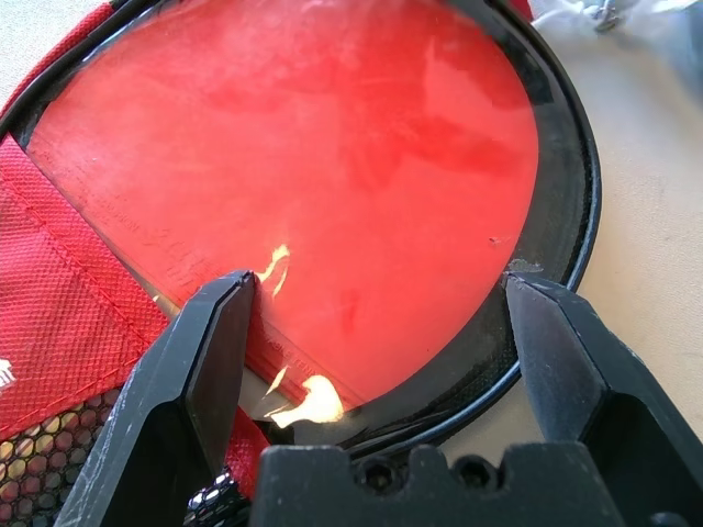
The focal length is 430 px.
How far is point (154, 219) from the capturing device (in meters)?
0.128

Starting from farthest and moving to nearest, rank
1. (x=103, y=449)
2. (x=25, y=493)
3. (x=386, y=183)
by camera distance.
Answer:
1. (x=386, y=183)
2. (x=25, y=493)
3. (x=103, y=449)

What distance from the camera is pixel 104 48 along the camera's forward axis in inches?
5.80

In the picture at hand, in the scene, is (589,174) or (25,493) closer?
(25,493)

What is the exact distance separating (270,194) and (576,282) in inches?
3.69

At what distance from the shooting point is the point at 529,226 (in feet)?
0.426

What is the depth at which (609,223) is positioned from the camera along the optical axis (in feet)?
0.443

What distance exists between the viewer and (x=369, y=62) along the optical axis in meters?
0.146

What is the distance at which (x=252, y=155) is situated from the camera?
0.446 feet

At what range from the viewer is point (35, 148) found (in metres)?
0.135

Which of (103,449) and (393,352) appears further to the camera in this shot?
(393,352)

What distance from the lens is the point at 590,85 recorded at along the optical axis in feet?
0.502

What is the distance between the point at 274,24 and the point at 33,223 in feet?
0.330

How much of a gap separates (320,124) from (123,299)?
0.079 metres

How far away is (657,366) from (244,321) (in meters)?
0.114

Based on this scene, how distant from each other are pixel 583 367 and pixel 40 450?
11.8 cm

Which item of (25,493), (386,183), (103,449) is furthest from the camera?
(386,183)

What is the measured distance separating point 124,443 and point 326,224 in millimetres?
80

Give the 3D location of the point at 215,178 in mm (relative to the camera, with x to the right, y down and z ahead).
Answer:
(-40, -26, 133)

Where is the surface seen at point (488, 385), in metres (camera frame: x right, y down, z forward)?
(0.037, 0.032, 0.112)

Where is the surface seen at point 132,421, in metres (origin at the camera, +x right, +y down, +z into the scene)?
(-0.033, 0.025, 0.067)

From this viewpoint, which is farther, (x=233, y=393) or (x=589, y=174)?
(x=589, y=174)

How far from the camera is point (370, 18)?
0.497 feet
